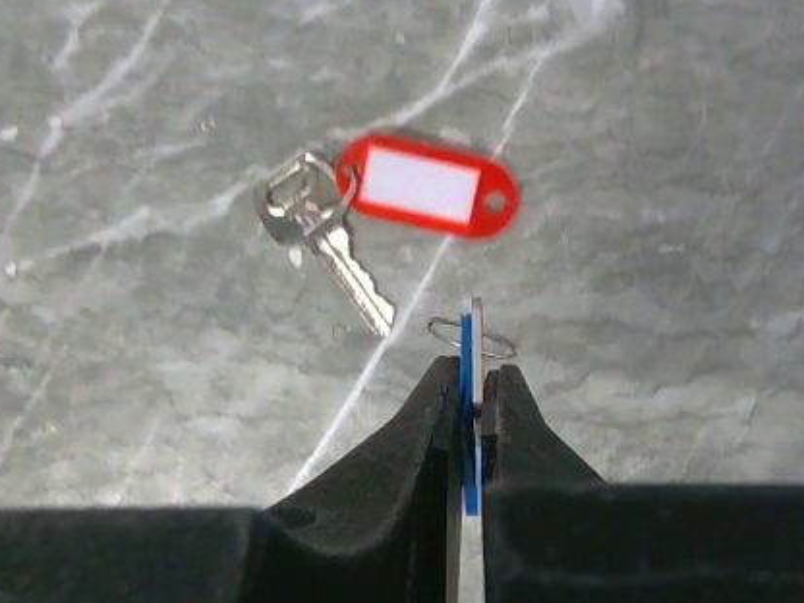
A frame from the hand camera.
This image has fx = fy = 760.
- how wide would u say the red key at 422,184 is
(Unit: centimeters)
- Approximately 2.2 cm.
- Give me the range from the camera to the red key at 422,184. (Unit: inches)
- Approximately 8.0 in.
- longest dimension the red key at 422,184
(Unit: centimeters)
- Approximately 5.0 cm.
